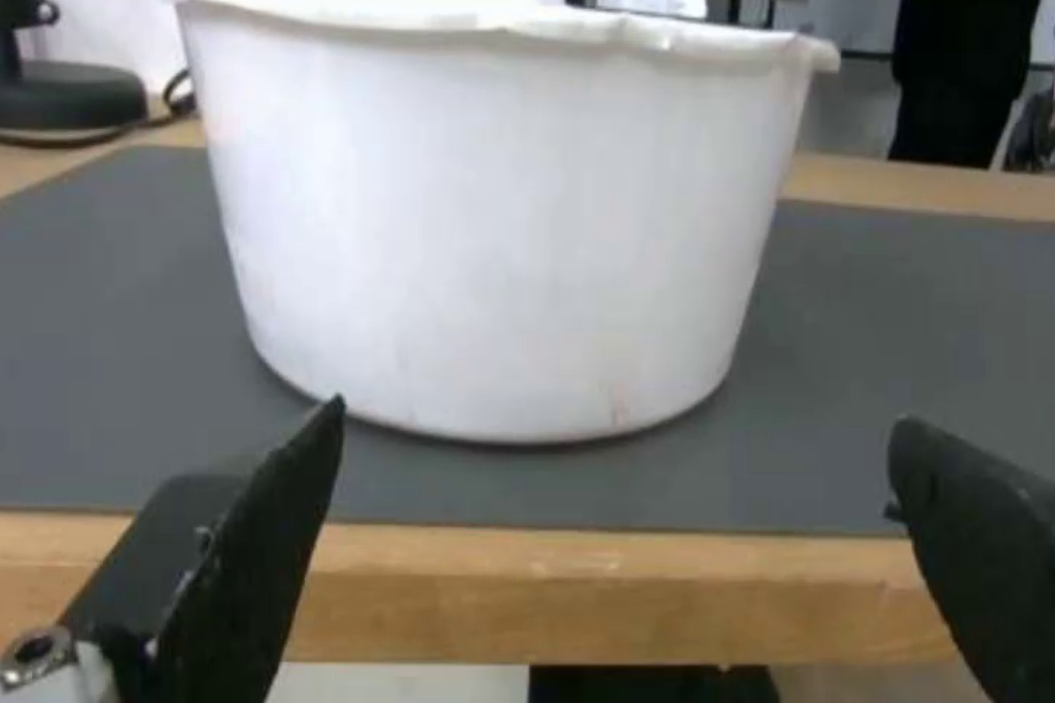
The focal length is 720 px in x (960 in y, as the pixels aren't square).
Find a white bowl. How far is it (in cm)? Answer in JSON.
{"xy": [498, 214], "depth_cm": 19.0}
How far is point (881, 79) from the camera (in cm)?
288.5
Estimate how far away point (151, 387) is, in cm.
23.8
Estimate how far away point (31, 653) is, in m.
0.08
